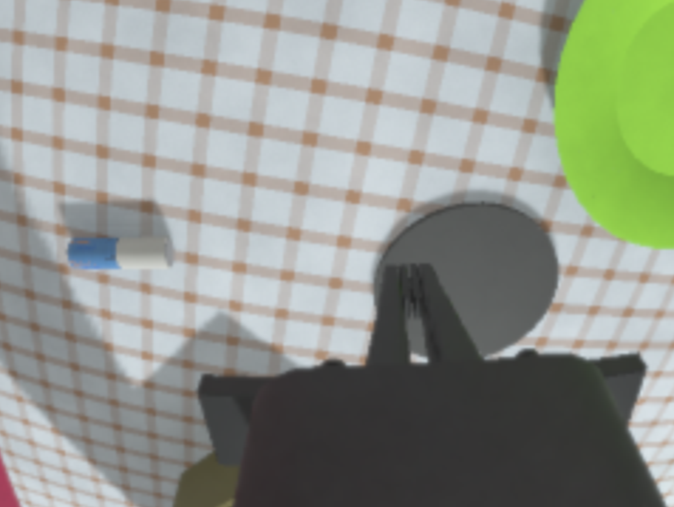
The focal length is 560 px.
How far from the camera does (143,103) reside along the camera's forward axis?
219mm

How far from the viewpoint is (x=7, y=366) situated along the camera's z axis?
30.2 cm

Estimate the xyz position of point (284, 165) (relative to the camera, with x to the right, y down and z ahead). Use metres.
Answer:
(-0.022, -0.036, 0.233)

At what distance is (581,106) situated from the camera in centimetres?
20.5

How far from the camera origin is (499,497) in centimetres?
6.5

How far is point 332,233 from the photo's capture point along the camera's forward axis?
0.817 feet

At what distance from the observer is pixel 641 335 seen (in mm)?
285

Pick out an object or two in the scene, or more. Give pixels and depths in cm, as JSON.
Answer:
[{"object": "coaster", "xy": [480, 270], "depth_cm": 25.4}, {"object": "battery", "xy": [120, 253], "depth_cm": 24.1}]

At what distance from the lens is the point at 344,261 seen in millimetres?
257

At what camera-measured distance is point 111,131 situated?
0.226m
